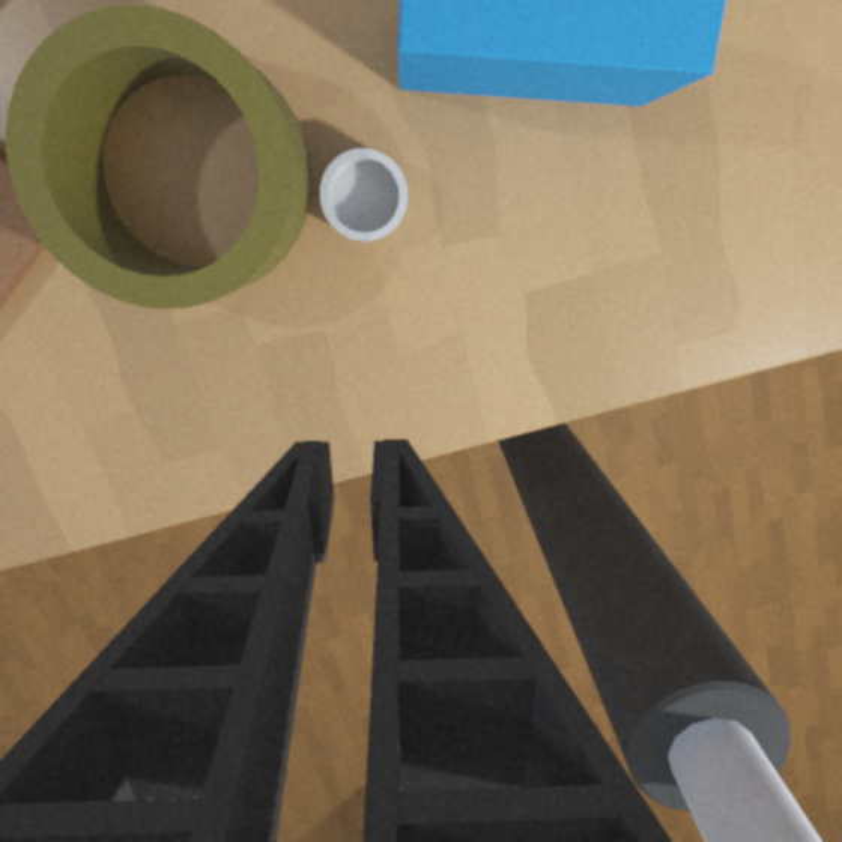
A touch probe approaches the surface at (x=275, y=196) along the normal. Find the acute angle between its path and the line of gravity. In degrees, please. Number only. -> 0
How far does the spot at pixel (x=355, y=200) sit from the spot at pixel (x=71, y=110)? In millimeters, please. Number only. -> 109
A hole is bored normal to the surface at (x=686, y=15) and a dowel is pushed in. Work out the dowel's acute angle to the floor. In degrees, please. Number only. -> 90
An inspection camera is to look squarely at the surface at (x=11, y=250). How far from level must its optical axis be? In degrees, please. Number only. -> 90
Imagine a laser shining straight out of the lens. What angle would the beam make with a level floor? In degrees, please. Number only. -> 72
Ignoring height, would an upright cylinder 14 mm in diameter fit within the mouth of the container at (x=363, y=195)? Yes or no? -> yes
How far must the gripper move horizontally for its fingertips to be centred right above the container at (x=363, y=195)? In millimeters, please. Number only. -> 52
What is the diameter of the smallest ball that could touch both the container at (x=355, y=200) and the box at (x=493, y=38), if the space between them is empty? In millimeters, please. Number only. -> 26
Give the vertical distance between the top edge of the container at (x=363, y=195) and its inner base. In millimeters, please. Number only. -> 14
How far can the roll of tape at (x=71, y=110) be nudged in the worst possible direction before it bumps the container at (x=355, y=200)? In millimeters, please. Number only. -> 6
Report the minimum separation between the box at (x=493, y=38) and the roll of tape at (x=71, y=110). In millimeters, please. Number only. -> 44
